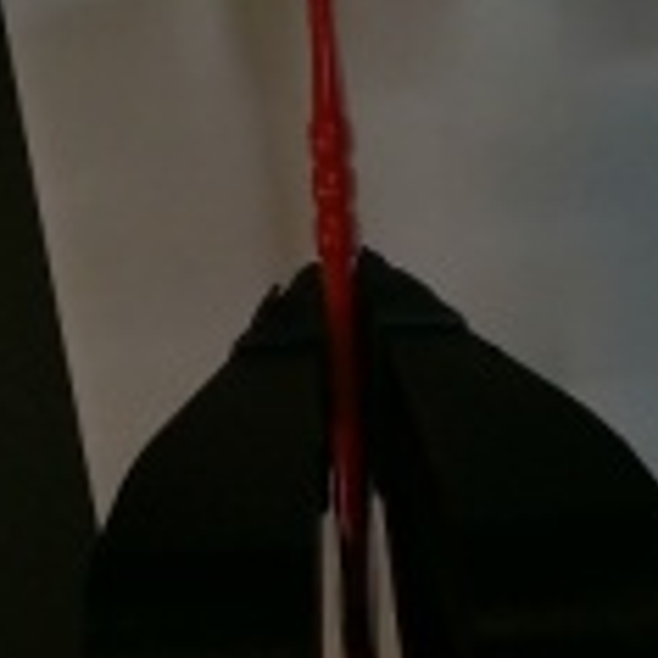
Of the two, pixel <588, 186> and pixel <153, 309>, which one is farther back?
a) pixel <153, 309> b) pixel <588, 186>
a)
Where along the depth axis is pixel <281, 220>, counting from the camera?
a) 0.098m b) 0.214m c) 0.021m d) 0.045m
b)
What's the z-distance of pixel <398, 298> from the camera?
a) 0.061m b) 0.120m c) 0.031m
b)
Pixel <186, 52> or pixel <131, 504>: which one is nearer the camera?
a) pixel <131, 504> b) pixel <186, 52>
a)
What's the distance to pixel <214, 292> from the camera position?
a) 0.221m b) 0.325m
a)
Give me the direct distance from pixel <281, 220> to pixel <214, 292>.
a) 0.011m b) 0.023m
b)
